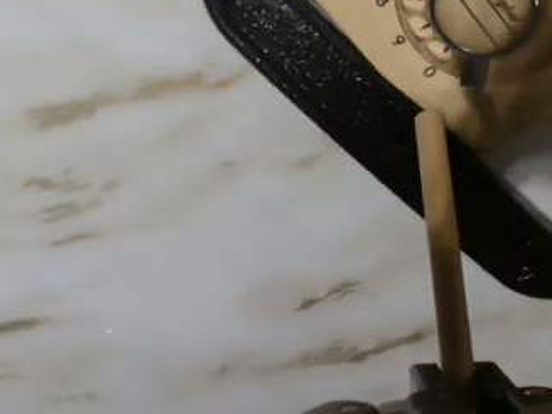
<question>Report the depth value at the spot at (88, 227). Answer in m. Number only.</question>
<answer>0.46</answer>
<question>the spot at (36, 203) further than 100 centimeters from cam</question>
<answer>No</answer>
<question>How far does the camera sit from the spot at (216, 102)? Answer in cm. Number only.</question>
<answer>42</answer>
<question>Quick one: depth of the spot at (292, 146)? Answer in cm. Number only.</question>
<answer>43</answer>
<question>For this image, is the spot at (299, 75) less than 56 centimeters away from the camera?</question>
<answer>Yes</answer>
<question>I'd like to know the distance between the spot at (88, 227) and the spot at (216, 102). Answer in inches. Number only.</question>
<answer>4</answer>
